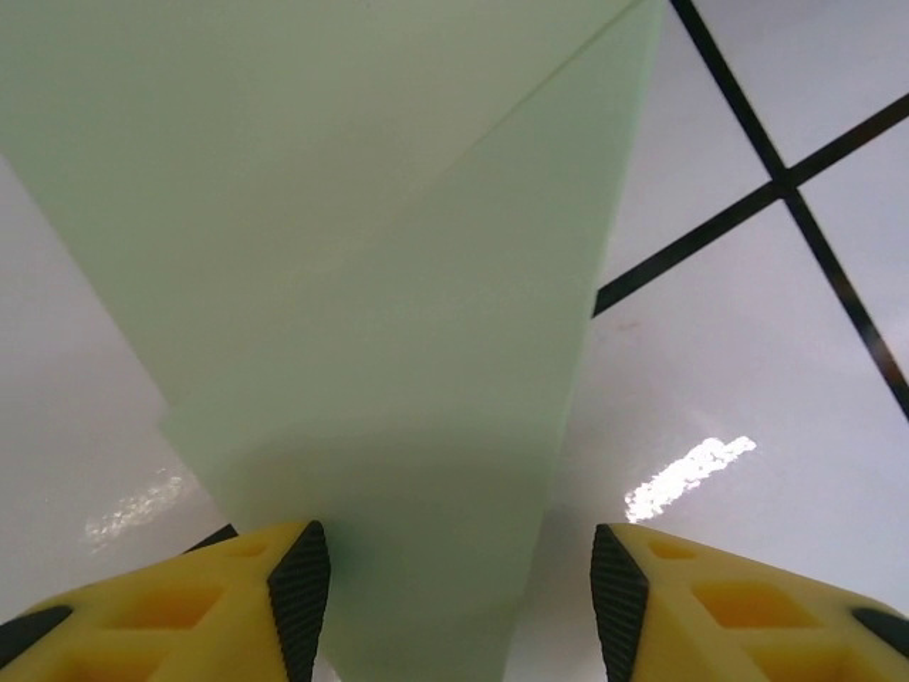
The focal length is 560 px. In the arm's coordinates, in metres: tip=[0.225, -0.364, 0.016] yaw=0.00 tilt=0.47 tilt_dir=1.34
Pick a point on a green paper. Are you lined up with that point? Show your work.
Green paper: pixel (399, 418)
Spot straight below the gripper: (454, 530)
Gap right in the image: about -0.010 m
Gap up in the image: about 0.021 m
Image right, in the arm's axes = (cos(yaw), sin(yaw)) = (cos(0.00), sin(0.00)) = (1.000, 0.000)
Image up, in the arm's axes = (-sin(yaw), cos(yaw)) = (0.000, 1.000)
Move = gap right * image right + gap up * image up = -0.010 * (1.000, 0.000) + 0.021 * (0.000, 1.000) = (-0.010, 0.021) m
New position = tip + move = (0.225, -0.364) + (-0.010, 0.021) = (0.215, -0.343) m
Distance to move = sqrt((-0.010)^2 + 0.021^2) = 0.023 m
Lined up (within 0.02 m)? 0.023 >= 0.02, so no
